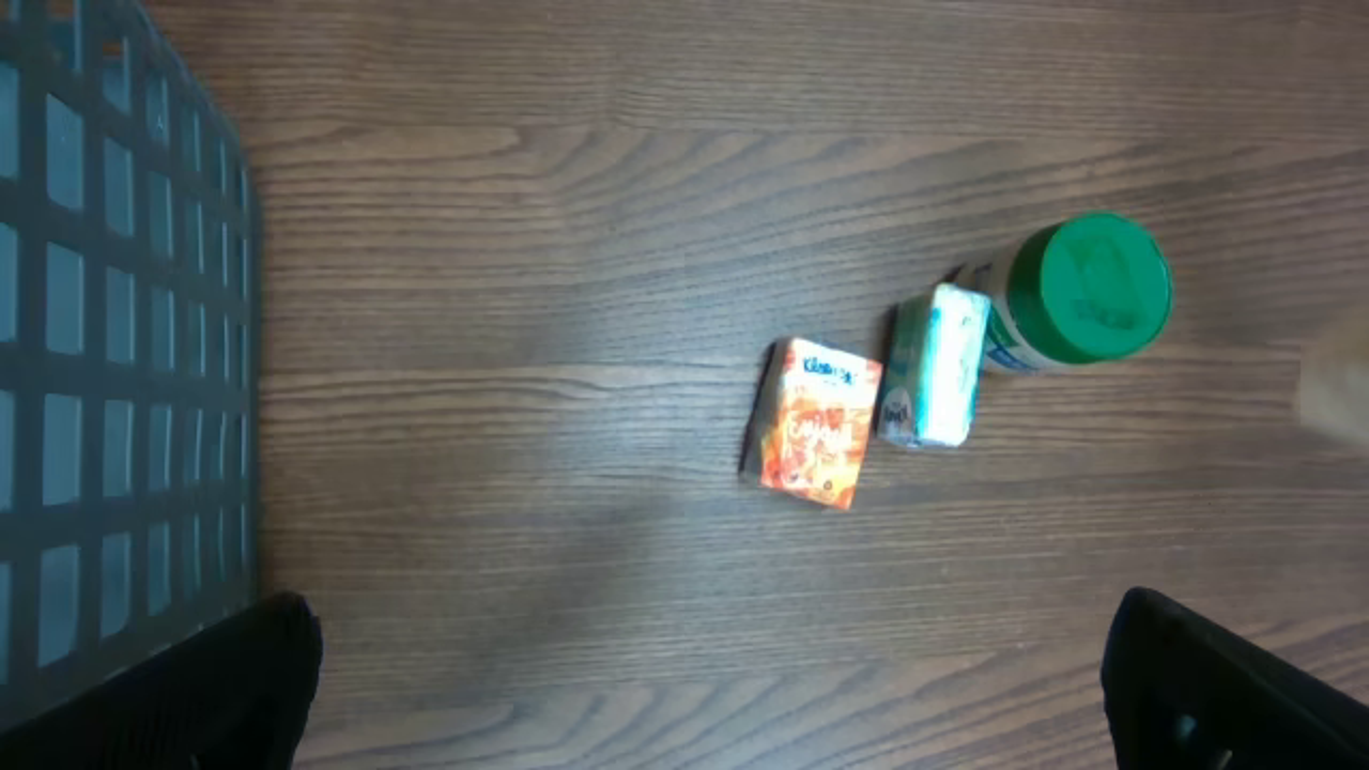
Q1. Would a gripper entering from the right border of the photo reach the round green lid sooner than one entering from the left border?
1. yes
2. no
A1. 1

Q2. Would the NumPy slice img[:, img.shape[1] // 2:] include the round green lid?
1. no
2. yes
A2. 2

